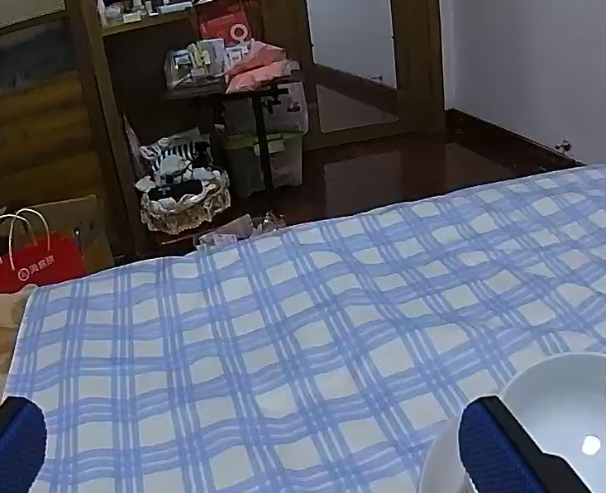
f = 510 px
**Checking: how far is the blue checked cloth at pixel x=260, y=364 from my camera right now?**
0.43 m.

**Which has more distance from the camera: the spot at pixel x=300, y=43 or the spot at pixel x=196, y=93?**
The spot at pixel x=300, y=43.

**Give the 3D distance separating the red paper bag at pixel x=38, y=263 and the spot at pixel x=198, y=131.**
0.86 m.

